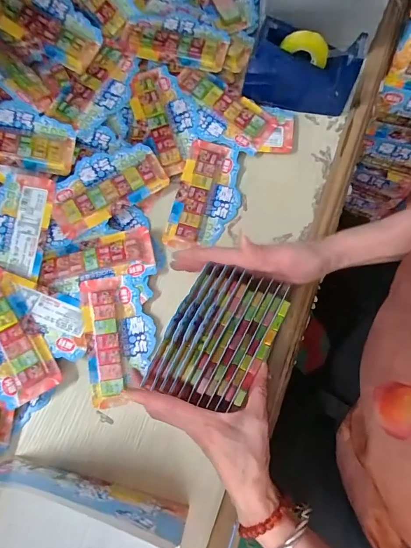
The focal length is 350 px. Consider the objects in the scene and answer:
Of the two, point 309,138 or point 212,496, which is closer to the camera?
point 212,496

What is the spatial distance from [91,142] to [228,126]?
0.18 m

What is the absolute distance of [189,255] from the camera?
35.8cm

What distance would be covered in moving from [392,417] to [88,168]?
1.336 ft

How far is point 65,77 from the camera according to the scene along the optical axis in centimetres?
45.1

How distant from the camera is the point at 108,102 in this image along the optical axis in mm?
454

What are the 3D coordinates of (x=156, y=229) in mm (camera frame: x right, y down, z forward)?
(-63, -57, 441)

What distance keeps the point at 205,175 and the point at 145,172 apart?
75 mm

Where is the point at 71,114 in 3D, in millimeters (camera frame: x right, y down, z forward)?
(-169, -201, 438)

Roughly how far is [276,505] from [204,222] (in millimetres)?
305

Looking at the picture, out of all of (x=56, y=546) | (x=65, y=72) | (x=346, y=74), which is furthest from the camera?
(x=65, y=72)

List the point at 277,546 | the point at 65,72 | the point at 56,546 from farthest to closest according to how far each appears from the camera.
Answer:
the point at 65,72 > the point at 56,546 > the point at 277,546

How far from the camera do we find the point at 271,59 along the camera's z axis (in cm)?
42.7

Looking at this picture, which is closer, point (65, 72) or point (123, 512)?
point (123, 512)

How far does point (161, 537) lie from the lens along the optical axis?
27.6cm

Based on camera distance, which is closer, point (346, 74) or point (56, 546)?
point (56, 546)

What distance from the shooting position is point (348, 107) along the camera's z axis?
461 mm

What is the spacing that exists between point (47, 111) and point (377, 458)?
0.51 m

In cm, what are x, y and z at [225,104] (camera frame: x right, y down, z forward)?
(2.7, -22.1, 45.0)

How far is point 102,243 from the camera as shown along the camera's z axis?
0.42m

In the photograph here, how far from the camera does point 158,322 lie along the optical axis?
404mm

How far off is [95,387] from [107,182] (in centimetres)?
24.3

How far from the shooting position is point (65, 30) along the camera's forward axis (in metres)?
0.45
